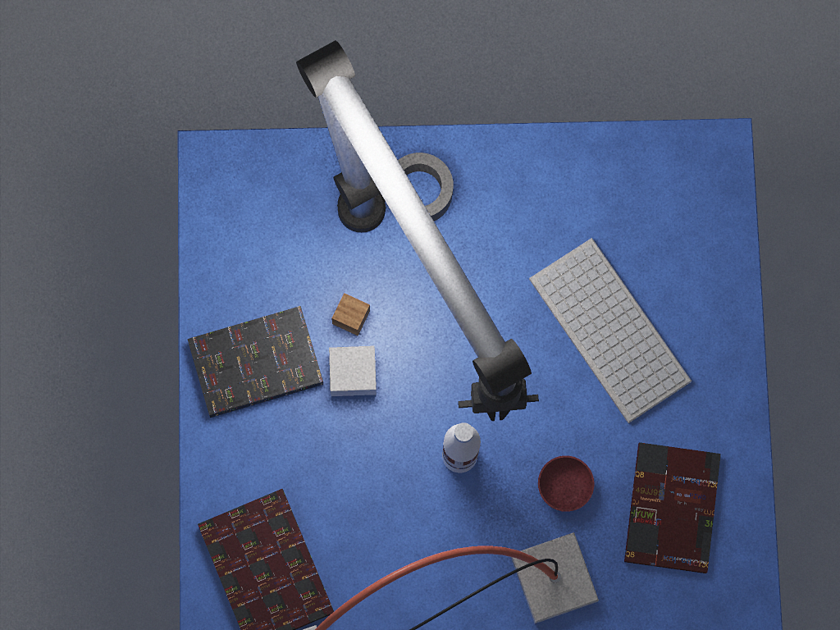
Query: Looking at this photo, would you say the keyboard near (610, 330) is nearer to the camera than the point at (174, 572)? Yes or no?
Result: Yes
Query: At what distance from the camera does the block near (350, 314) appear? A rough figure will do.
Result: Approximately 4.0 m
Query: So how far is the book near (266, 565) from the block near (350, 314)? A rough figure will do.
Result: Approximately 0.4 m
